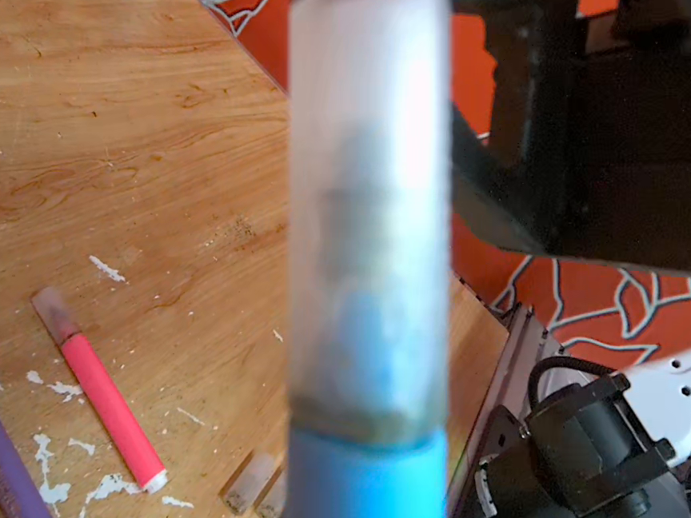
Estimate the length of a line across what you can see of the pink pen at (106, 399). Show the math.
Real span ≈ 13.4 cm
Endpoints: (43, 290), (159, 489)
Span in the image = √((159 − 43)² + (489 − 290)²) = 230 px
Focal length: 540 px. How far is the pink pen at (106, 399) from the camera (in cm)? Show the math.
Distance from the camera = focal length × real span / span in the image = 540 × 13.4 / 230 = 31.5 cm
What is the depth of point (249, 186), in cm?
54.4
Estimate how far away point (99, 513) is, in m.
0.286
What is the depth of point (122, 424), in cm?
31.1
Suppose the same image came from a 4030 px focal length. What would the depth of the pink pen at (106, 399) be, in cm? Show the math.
Distance from the camera = focal length × real span / span in the image = 4030 × 13.4 / 230 = 234.8 cm
